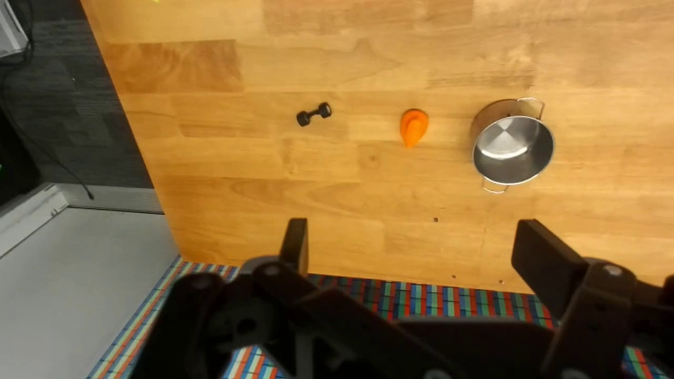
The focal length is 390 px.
Input: What's the 3D distance the point at column 375, row 183 to the point at column 105, row 199, in centimeters?
Output: 199.0 centimeters
Input: Estimate the camera's range to the point at column 275, row 130. Measure in centimeters.
Output: 61.8 centimeters
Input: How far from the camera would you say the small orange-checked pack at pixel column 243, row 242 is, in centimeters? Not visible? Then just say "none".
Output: none
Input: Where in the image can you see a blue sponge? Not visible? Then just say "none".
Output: none
